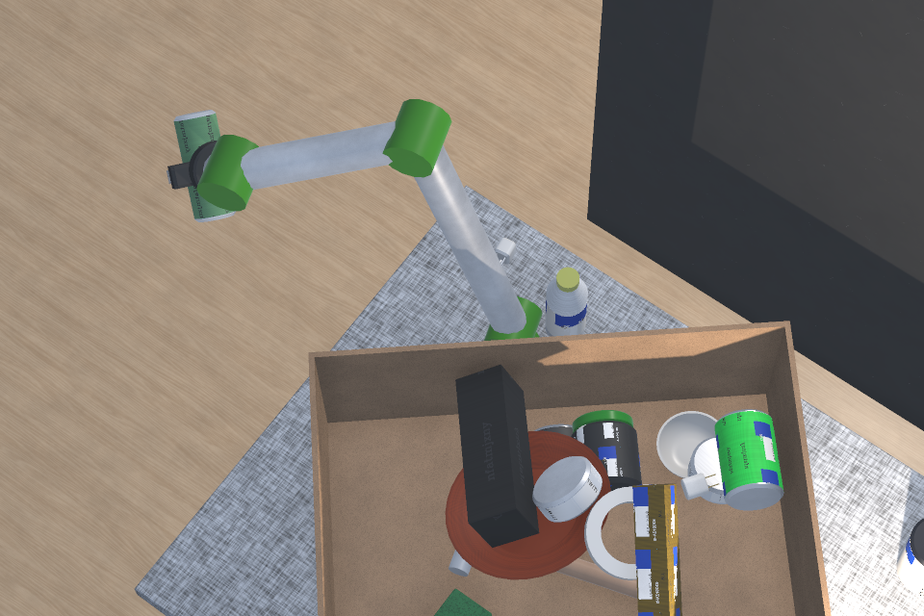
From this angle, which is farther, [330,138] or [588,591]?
[588,591]

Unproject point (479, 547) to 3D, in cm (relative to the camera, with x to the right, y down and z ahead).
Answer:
(2.2, 29.7, 268.1)

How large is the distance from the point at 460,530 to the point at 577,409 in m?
0.275

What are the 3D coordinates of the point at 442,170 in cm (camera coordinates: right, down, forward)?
(-2.3, -15.7, 247.0)

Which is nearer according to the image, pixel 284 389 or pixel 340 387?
pixel 340 387

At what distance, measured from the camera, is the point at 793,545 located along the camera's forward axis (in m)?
2.725

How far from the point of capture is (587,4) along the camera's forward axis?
12.896 ft

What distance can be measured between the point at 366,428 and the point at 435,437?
0.306 feet

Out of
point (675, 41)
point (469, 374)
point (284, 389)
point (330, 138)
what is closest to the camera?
point (330, 138)

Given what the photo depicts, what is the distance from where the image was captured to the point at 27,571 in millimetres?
3493

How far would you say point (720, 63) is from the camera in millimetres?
3051

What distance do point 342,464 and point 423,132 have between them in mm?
603

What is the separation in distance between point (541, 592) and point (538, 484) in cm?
17.6

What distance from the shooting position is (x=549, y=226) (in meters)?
3.740

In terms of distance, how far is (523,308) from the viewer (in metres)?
2.803

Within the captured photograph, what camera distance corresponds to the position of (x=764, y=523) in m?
2.800

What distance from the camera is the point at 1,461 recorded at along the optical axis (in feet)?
11.727
